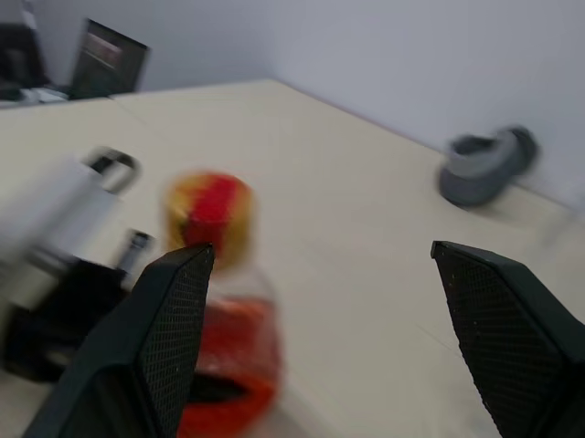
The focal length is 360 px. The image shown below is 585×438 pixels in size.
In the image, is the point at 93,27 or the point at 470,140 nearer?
the point at 470,140

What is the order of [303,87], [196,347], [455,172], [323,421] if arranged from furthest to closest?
[303,87] > [455,172] > [323,421] > [196,347]

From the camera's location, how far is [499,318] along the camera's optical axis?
72 mm

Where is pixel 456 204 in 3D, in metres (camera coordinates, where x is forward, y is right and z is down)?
(0.490, 0.231, -0.019)

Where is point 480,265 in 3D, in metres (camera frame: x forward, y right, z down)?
(0.080, 0.043, 0.010)

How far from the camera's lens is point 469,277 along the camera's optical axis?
0.277 ft

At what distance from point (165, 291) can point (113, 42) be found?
976 millimetres

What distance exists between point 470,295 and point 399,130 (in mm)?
657

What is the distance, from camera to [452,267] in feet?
0.307

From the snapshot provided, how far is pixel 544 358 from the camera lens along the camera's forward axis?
6.1cm

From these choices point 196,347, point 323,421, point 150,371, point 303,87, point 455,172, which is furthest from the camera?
point 303,87

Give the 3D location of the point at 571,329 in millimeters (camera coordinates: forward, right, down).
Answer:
(61, 49, 19)

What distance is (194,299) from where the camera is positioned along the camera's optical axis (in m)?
0.084

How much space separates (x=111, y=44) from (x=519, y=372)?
1.017m

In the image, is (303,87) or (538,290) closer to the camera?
(538,290)

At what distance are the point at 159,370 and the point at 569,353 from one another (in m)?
0.068

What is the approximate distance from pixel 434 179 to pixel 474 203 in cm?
8.2

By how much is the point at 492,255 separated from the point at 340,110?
28.46 inches

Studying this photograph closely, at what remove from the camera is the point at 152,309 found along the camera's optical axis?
64 mm

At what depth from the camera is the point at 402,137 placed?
2.265 ft

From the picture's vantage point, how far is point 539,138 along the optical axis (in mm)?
539

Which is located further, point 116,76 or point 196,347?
point 116,76

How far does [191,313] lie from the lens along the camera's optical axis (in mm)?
82
